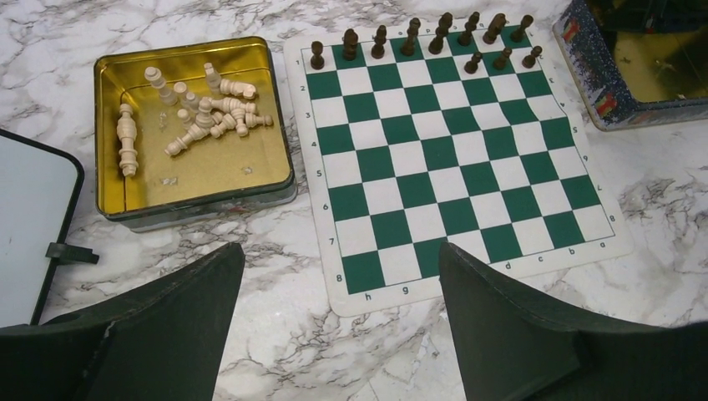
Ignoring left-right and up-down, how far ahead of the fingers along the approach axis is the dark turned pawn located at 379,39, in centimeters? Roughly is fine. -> 33 cm
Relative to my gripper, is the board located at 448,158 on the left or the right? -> Right
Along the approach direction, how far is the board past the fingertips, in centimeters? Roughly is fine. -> 22 cm
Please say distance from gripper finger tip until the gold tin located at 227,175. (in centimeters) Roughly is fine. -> 27 cm
